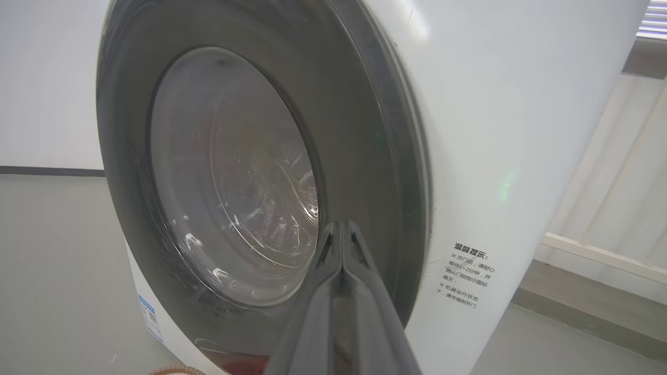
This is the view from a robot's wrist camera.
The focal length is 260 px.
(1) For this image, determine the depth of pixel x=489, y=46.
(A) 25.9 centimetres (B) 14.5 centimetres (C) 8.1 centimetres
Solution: (B) 14.5 centimetres
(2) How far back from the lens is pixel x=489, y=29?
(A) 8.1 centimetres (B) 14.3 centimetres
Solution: (B) 14.3 centimetres
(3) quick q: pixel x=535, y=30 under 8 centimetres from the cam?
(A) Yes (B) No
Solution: (B) No
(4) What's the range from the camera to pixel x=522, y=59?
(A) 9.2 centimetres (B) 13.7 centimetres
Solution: (B) 13.7 centimetres
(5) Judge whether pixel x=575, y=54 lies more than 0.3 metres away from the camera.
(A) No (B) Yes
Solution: (A) No
